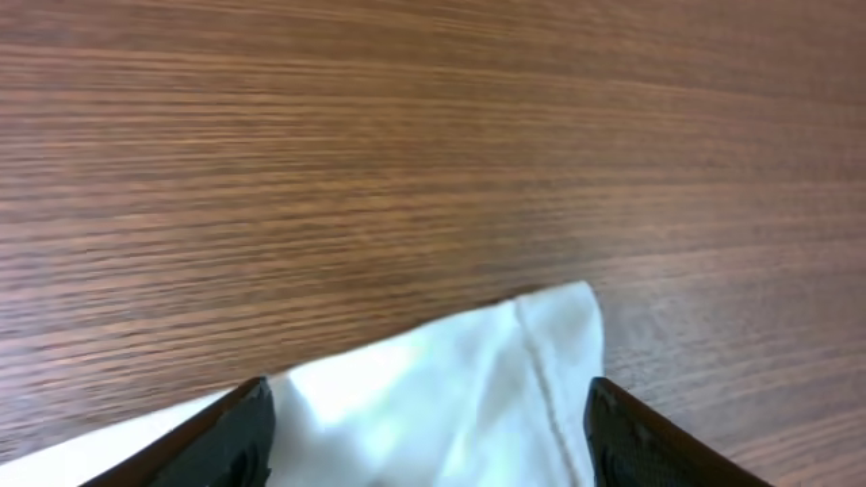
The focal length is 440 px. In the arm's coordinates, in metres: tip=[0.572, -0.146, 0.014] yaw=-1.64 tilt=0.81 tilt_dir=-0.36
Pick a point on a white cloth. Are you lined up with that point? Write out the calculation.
White cloth: pixel (440, 407)
Where the gripper would land, going straight down: (406, 397)
Gap right in the image ≈ 0.009 m
Gap up in the image ≈ -0.002 m
Image right, in the arm's axes = (cos(yaw), sin(yaw)) = (cos(-1.64), sin(-1.64)) = (-0.069, -0.998)
Image up, in the arm's axes = (-sin(yaw), cos(yaw)) = (0.998, -0.069)
Move = gap right · image right + gap up · image up = 0.009 · (-0.069, -0.998) + (-0.002) · (0.998, -0.069) = (-0.003, -0.009) m
Target = tip + move = (0.572, -0.146) + (-0.003, -0.009) = (0.569, -0.155) m
Distance to move = √((-0.003)² + (-0.009)²) = 0.009 m
Lined up (within 0.02 m)? 0.009 < 0.02, so yes
